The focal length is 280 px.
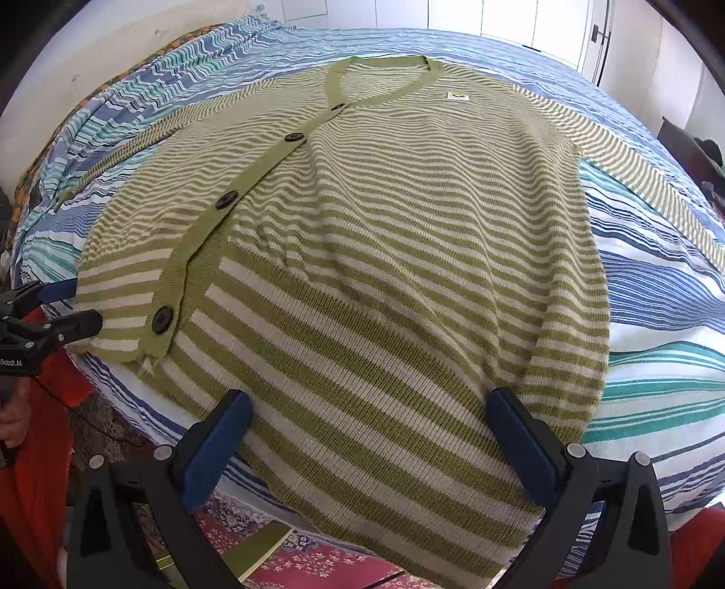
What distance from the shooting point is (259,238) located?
0.391 ft

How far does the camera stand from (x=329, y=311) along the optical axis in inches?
3.95

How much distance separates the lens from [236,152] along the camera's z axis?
0.585 feet

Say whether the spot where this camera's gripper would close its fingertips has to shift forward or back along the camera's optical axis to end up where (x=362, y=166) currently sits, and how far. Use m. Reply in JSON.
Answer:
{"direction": "forward", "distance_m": 0.022}

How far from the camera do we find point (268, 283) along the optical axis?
107 millimetres

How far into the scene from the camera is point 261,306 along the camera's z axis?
4.06 inches

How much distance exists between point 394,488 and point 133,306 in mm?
153

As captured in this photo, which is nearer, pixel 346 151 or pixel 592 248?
pixel 592 248

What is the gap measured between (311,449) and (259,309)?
56mm

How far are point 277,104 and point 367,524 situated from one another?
38.6 cm

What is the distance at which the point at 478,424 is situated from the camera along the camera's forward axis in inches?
3.35

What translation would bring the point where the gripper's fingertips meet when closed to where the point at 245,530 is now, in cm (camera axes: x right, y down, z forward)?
(-25.9, 43.4, 28.7)

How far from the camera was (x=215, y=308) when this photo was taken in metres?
0.105

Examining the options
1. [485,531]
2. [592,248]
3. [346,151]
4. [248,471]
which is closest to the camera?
[485,531]

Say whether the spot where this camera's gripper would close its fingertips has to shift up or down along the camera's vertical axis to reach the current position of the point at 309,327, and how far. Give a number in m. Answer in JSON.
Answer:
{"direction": "up", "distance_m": 0.030}

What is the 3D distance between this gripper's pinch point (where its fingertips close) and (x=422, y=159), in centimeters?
13.7

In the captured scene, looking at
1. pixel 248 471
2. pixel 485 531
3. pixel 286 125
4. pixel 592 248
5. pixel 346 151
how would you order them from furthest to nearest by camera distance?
1. pixel 286 125
2. pixel 346 151
3. pixel 592 248
4. pixel 248 471
5. pixel 485 531

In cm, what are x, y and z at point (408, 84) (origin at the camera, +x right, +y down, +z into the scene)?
(5.4, -28.7, 26.6)

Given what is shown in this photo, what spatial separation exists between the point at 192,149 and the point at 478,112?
0.953ft

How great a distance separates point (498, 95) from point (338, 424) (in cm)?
37.5

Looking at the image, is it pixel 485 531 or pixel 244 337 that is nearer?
pixel 485 531

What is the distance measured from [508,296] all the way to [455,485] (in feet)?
0.245

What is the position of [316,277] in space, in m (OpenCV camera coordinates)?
(-0.019, -0.013, 0.104)

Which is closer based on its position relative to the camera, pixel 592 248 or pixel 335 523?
pixel 335 523

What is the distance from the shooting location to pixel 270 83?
0.334m

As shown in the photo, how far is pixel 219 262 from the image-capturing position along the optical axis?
0.381 ft

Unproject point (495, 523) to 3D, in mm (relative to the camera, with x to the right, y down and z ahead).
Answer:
(43, 71, 65)
